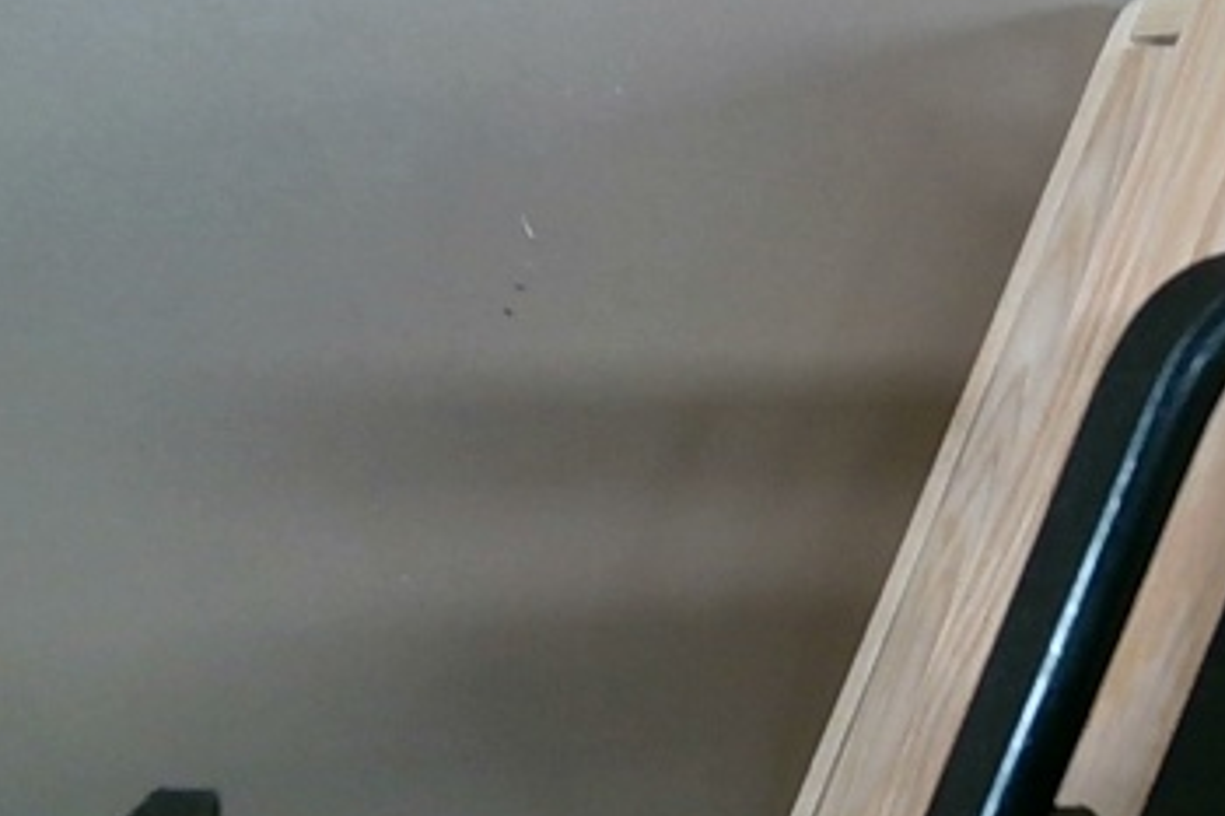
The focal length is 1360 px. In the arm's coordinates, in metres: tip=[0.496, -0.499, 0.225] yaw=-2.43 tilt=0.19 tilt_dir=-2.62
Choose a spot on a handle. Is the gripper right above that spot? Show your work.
Handle: pixel (1118, 471)
Going straight down, the gripper lands at: (511, 344)
Gap right in the picture: about 0.049 m
Gap up in the picture: about 0.041 m, after correcting for the viewing angle (in raw pixels, the point is below the landing spot)
Picture right, in the arm's axes = (cos(yaw), sin(yaw)) = (cos(-2.43), sin(-2.43)) = (-0.757, -0.653)
Picture up, in the arm's axes = (-sin(yaw), cos(yaw)) = (0.653, -0.757)
Move = gap right * picture right + gap up * picture up = 0.049 * (-0.757, -0.653) + 0.041 * (0.653, -0.757) = (-0.010, -0.063) m
New position = tip + move = (0.496, -0.499) + (-0.010, -0.063) = (0.486, -0.562) m
Distance to move = sqrt((-0.010)^2 + (-0.063)^2) = 0.064 m
Lined up (within 0.02 m)? 0.064 >= 0.02, so no
